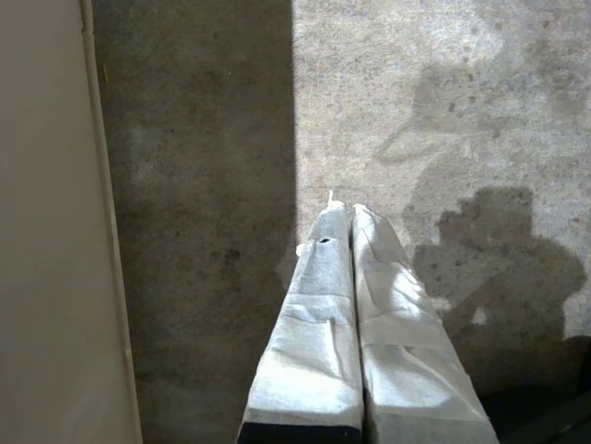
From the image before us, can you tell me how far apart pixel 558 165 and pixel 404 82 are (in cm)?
17.7

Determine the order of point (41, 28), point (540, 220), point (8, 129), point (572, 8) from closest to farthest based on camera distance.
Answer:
point (8, 129) < point (41, 28) < point (572, 8) < point (540, 220)

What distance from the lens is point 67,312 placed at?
27.9 centimetres

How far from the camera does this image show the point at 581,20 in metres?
0.448

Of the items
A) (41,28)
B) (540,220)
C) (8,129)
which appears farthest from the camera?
(540,220)

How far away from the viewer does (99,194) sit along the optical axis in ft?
1.051

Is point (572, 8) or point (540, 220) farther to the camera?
point (540, 220)

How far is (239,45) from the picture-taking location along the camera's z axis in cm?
47.3

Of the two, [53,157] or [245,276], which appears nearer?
[53,157]

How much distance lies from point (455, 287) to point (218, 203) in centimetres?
26.9

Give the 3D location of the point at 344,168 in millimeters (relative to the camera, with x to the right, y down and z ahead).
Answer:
(50, -54, 492)

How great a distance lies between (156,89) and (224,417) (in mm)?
378

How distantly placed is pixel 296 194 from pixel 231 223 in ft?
0.246

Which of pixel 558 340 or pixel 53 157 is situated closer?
pixel 53 157

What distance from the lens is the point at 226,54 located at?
0.475 m

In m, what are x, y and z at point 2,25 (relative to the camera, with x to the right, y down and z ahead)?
(-0.134, -0.090, 0.225)

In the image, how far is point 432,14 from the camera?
0.456 m

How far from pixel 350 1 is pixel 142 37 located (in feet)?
0.666

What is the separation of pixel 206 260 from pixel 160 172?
105 millimetres

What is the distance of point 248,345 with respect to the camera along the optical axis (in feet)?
1.775

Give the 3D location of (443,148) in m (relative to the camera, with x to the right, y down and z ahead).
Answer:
(0.148, -0.072, 0.481)

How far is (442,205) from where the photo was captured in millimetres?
493

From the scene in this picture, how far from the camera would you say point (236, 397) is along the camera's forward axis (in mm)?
557
